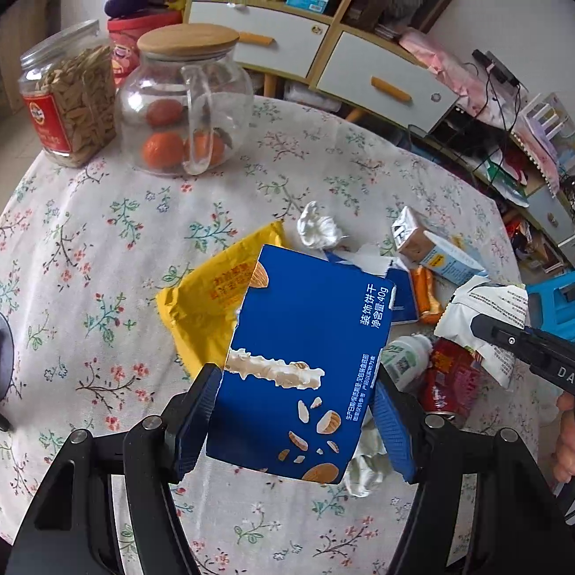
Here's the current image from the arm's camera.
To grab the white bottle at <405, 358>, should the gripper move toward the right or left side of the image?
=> right
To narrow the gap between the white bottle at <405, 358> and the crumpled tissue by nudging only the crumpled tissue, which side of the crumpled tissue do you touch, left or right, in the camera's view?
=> left
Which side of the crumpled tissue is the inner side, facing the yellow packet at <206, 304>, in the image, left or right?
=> left
